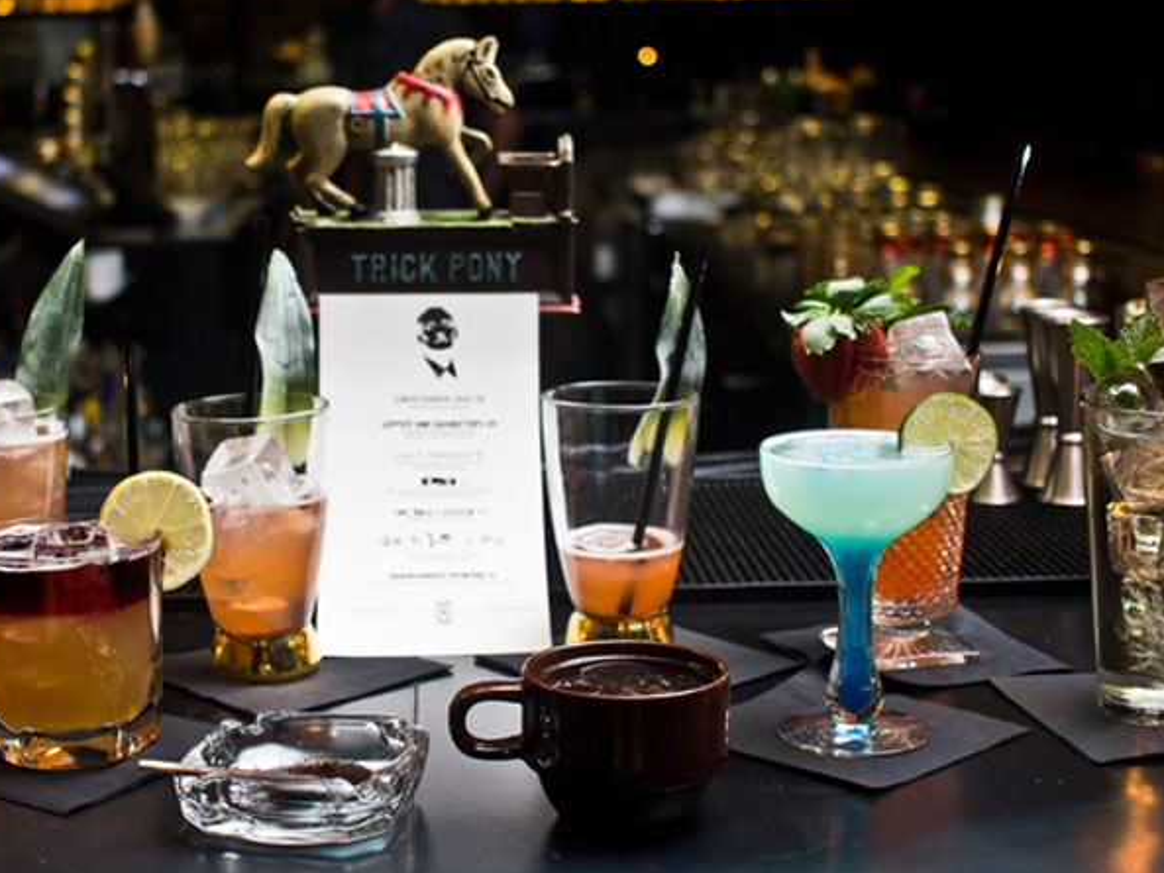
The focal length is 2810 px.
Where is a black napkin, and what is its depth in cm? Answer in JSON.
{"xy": [44, 783], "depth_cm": 128.5}
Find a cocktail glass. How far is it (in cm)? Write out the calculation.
Location: (854, 540)
Edge pixels: (850, 430), (854, 756)
Apparent size = √((854 − 850)² + (756 − 430)²) = 326 px
Physical size ≈ 14.9 cm
Distance from the camera = focal length × physical size / apparent size = 2810 × 14.9 / 326 = 128.4 cm
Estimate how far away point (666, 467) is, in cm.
140.1
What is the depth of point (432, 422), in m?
1.500
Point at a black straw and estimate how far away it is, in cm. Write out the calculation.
Location: (664, 414)
Edge pixels: (621, 611), (703, 250)
Apparent size = √((703 − 621)² + (611 − 250)²) = 370 px
Physical size ≈ 18.4 cm
Distance from the camera = focal length × physical size / apparent size = 2810 × 18.4 / 370 = 139.7 cm
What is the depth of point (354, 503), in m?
1.492
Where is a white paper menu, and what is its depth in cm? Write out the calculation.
Location: (430, 477)
Edge pixels: (430, 297), (434, 650)
Apparent size = √((434 − 430)² + (650 − 297)²) = 353 px
Physical size ≈ 18.8 cm
Distance from the camera = focal length × physical size / apparent size = 2810 × 18.8 / 353 = 149.7 cm
